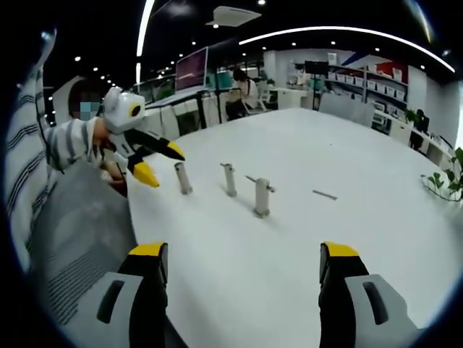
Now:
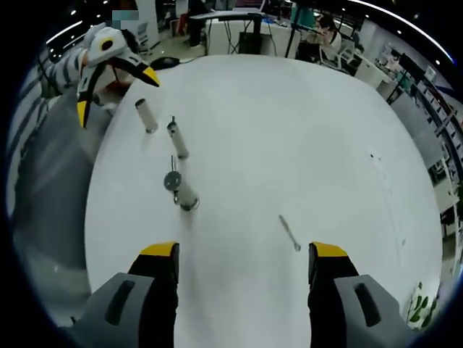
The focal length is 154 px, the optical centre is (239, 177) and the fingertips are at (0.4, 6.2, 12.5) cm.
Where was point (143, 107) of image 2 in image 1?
[181, 169]
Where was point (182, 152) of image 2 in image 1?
[232, 191]
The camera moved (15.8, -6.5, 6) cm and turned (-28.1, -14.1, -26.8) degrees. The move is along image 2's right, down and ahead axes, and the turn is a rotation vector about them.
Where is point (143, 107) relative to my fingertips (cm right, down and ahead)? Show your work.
Same point in image 1: (181, 169)
Lens distortion: too large to triangulate
Estimated depth ≈ 18.7 cm
Right of the camera ≈ -14.8 cm
Down from the camera ≈ -10.8 cm
From the fingertips = (right, down, depth) - fingertips = (-14.8, -10.8, 18.7) - (0.4, 6.2, 12.5) = (-15.2, -17.0, 6.2) cm
Is that point where the fingertips would close? no
